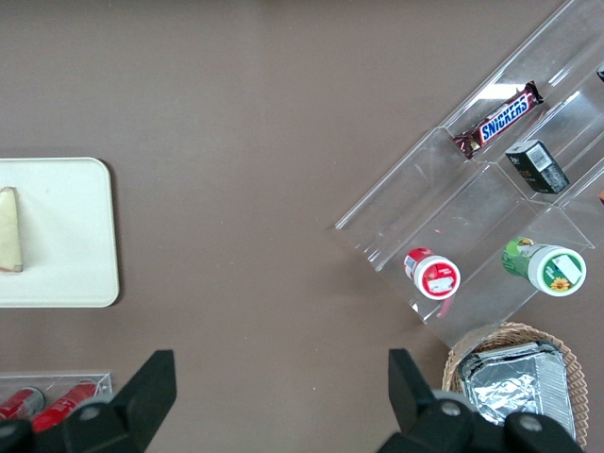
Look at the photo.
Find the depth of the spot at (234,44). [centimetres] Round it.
approx. 59 cm
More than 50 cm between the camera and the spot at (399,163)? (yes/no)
yes
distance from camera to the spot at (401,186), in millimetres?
approx. 604 mm
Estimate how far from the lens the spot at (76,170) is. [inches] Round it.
approx. 24 in
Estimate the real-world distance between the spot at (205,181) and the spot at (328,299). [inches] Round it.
approx. 11 in
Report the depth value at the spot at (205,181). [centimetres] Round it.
approx. 62 cm
